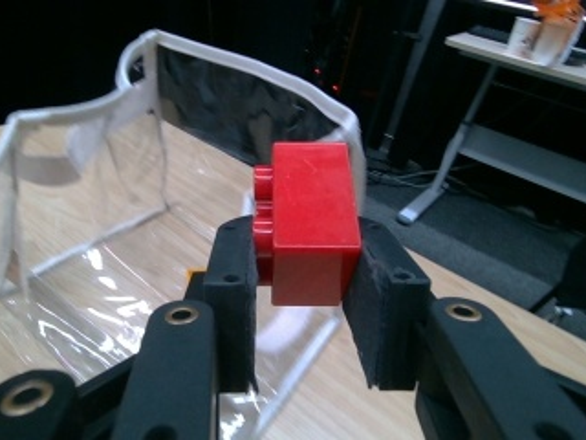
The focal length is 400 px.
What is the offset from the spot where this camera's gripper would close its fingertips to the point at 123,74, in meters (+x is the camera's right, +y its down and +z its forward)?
(-0.119, -0.108, 0.156)

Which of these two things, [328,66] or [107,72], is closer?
[107,72]

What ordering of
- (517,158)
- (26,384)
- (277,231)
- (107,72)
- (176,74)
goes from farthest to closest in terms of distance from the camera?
(517,158) > (107,72) > (176,74) > (277,231) > (26,384)

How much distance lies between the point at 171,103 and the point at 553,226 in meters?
2.167

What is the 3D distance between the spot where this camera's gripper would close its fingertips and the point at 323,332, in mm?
266

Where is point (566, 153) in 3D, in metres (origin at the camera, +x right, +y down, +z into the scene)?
(1.164, -0.286, 1.769)

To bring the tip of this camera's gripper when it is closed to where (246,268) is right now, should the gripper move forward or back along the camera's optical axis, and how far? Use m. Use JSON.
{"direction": "back", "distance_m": 0.036}

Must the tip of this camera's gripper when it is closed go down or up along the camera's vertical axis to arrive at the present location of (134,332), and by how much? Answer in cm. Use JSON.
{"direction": "down", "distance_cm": 8.7}

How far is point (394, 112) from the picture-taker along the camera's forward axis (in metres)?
2.132

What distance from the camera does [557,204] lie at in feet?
6.576

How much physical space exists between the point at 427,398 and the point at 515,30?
1.597m

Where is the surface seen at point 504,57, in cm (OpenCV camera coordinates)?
(67.8, -52.2, 132.2)

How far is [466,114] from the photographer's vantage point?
1.884 meters

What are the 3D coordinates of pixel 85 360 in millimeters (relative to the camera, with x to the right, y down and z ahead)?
(-160, 108, 295)

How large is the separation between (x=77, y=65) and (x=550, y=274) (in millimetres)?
1926

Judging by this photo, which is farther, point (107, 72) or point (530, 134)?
point (530, 134)

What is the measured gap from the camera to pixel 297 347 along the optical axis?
34.5cm

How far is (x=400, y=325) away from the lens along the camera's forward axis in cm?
7.6

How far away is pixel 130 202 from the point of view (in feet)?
1.349

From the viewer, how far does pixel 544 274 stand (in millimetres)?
1704

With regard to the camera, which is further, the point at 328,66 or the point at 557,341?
the point at 328,66

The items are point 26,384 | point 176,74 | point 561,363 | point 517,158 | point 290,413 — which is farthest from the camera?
point 517,158

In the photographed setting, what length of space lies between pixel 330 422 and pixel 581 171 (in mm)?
1830

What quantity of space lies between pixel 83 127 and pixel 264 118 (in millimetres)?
152

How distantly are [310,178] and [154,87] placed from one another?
298 millimetres

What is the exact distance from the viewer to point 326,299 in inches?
3.90

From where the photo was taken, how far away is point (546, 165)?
1.744 metres
